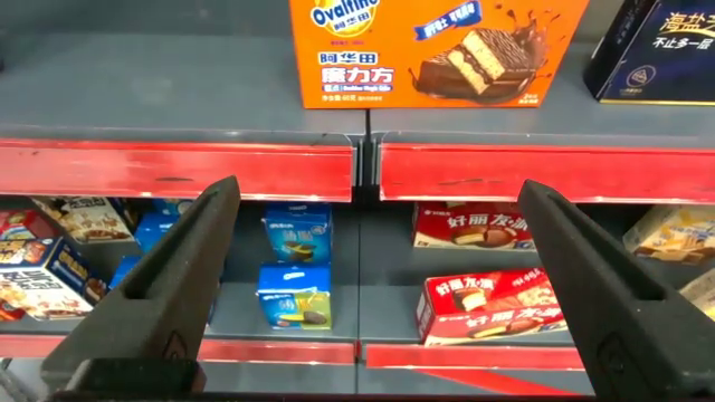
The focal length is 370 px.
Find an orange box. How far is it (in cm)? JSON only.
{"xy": [393, 54], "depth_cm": 23.5}
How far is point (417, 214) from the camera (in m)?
0.577
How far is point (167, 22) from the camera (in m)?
0.356
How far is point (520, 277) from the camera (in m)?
0.482
